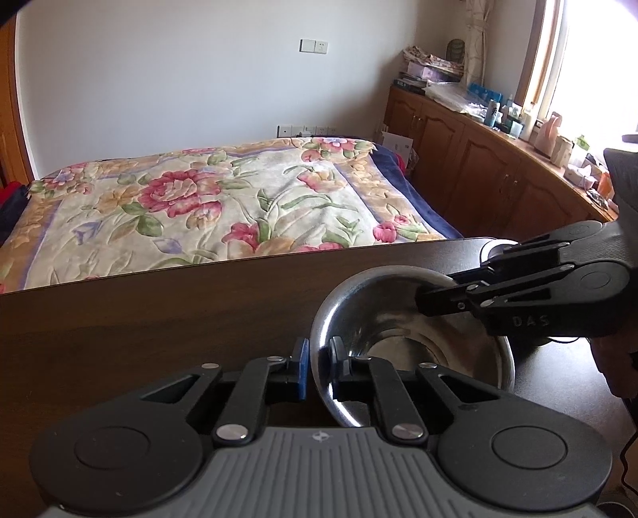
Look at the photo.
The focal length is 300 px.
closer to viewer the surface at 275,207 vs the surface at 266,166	The surface at 275,207.
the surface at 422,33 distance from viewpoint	1500 millimeters.
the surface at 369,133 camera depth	2026 millimeters.
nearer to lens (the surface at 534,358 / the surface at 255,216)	The surface at 534,358.
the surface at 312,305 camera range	236 millimeters.
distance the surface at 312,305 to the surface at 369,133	2129 millimeters.
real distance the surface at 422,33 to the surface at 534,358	2284 millimeters.
